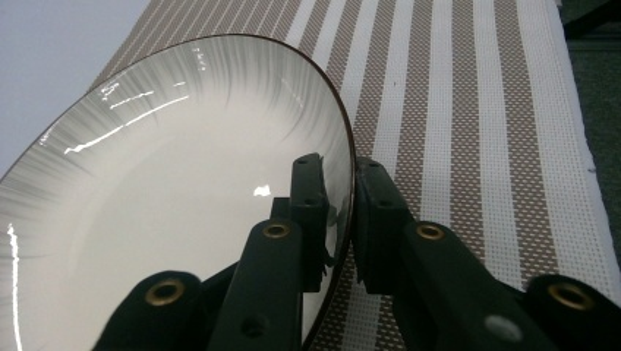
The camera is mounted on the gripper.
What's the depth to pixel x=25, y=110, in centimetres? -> It's about 24.1cm away.
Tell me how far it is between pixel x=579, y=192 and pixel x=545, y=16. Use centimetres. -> Around 10.7cm.
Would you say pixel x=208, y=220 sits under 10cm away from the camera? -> No.
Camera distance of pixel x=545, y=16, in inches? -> 6.6in, roughly.
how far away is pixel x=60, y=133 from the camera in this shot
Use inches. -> Close to 6.7in.
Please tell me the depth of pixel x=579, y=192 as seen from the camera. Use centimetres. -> 11.8cm from the camera.
